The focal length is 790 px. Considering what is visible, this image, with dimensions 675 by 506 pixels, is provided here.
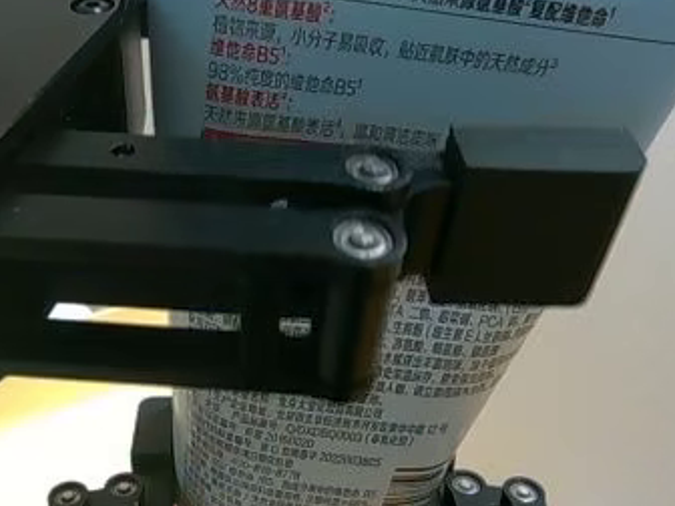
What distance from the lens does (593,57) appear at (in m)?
0.092

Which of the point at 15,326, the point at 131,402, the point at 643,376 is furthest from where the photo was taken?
the point at 131,402

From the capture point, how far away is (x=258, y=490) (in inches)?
5.40

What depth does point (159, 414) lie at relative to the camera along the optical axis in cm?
15.9

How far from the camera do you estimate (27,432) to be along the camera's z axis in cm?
47.5

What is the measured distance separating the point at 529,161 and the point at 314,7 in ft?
0.096

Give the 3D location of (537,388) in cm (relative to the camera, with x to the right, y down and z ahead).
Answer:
(9.8, 6.8, 40.6)

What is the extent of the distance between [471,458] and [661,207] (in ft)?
0.543

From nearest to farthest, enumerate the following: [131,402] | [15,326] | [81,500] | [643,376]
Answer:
[15,326] < [81,500] < [643,376] < [131,402]

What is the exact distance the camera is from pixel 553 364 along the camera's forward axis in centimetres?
39.9

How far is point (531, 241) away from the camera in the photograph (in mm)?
87

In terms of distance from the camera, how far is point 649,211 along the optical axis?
36.1 cm

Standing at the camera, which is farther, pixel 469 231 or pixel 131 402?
pixel 131 402

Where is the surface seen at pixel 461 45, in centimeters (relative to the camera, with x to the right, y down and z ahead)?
(1.3, -2.3, 9.0)

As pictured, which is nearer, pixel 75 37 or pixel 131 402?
pixel 75 37

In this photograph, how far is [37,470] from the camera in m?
0.457

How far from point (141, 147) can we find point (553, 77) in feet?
0.154

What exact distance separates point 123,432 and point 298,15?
0.463 metres

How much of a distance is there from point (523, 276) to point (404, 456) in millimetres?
54

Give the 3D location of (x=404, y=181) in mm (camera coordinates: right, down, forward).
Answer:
(7, -7, 81)

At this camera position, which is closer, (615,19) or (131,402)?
(615,19)

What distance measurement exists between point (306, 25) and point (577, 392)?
1.112 ft

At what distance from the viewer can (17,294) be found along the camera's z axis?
79 mm
